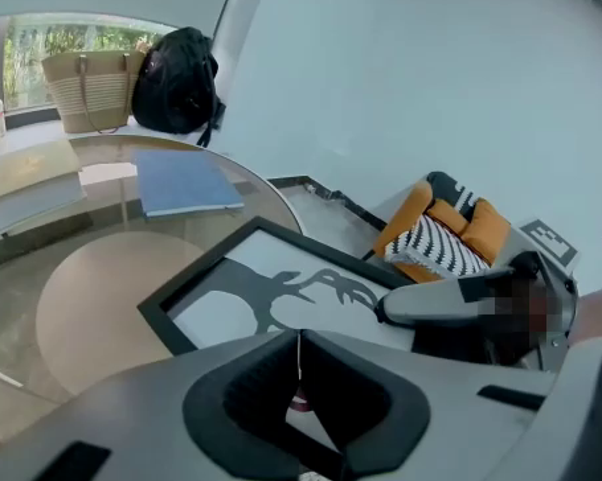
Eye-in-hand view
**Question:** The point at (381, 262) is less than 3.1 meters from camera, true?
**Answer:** yes

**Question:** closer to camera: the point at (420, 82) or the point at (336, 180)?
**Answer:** the point at (420, 82)

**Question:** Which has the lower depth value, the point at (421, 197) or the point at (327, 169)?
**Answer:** the point at (421, 197)

